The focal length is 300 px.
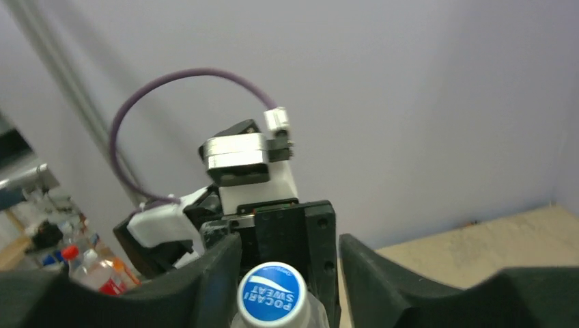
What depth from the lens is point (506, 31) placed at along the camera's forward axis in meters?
0.607

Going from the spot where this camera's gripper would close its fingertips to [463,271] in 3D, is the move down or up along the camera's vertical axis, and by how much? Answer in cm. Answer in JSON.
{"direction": "down", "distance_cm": 21.1}

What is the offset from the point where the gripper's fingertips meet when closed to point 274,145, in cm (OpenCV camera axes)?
(-1.2, -5.2, 6.7)

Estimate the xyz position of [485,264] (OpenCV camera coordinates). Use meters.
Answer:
(0.453, 0.230, 0.697)

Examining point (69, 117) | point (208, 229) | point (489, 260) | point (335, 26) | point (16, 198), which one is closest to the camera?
point (208, 229)

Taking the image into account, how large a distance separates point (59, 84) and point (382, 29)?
2.210 feet

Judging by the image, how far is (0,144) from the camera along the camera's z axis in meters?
0.892

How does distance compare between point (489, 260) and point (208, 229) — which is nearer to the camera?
point (208, 229)

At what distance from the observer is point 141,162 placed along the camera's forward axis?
72.7 centimetres

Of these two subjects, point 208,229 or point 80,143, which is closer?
point 208,229

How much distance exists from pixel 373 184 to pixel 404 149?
0.384ft

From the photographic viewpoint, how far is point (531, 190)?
78.7 cm

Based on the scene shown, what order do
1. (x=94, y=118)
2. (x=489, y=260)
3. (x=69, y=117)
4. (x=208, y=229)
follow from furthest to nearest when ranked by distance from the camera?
(x=69, y=117) > (x=489, y=260) > (x=94, y=118) > (x=208, y=229)

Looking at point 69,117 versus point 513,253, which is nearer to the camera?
point 513,253

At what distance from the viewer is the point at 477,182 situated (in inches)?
30.40

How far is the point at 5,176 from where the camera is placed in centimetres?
94.8

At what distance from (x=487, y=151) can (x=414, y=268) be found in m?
0.346

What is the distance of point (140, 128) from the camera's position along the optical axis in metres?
0.687

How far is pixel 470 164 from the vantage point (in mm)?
749

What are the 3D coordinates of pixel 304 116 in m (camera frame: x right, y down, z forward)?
(0.022, -0.117, 0.683)

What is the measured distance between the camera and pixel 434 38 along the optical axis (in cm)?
61.2

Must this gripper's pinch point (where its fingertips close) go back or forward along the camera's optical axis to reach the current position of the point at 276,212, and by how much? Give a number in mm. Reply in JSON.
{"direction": "forward", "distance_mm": 80}

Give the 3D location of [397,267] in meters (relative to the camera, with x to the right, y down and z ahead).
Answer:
(0.033, 0.032, 0.094)

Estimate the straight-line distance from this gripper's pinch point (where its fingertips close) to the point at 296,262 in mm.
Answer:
95

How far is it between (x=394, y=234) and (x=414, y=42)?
1.666 ft

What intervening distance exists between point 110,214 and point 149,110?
41.7 centimetres

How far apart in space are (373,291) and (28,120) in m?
0.992
